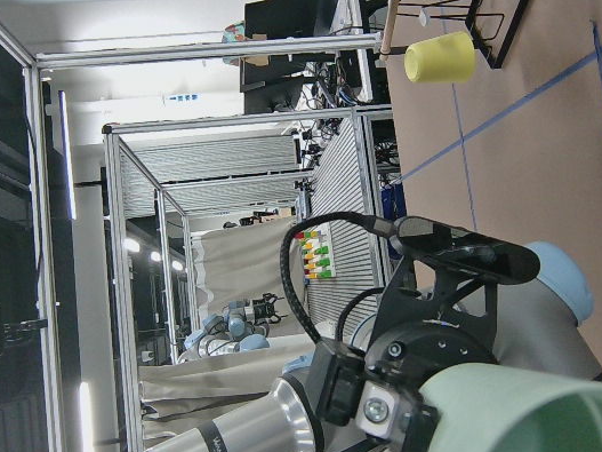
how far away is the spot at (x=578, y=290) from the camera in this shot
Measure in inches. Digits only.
15.3
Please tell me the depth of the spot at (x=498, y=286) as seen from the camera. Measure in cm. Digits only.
38.9
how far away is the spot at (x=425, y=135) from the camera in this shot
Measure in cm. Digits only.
120.8
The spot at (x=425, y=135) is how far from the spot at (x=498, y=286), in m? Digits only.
0.868
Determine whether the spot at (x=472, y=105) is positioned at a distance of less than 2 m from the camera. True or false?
True
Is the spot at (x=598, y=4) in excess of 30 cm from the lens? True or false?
True
